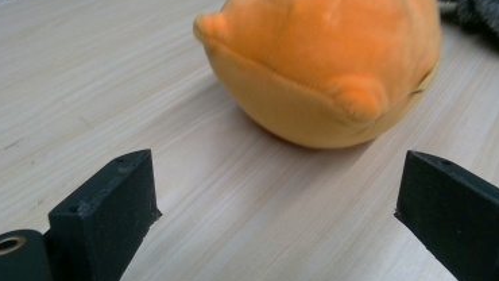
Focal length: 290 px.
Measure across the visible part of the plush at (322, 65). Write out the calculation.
Real size ≈ 11.7 cm
Opposite edges: (211, 65), (436, 65)
Apparent size = 436 − 211 = 225 px
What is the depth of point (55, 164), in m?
0.190
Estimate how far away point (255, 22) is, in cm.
14.1
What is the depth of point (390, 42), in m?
0.129
